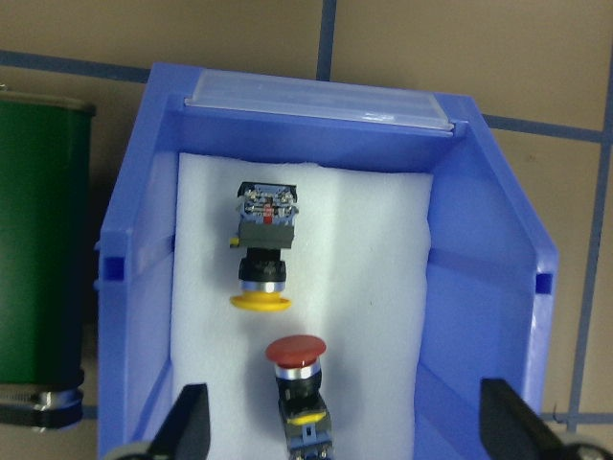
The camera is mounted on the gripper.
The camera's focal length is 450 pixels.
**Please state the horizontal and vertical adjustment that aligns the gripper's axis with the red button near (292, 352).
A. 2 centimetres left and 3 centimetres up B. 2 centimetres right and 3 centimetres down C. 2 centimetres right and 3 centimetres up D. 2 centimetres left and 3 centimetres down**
D. 2 centimetres left and 3 centimetres down

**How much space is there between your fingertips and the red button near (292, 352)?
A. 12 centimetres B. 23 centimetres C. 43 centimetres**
A. 12 centimetres

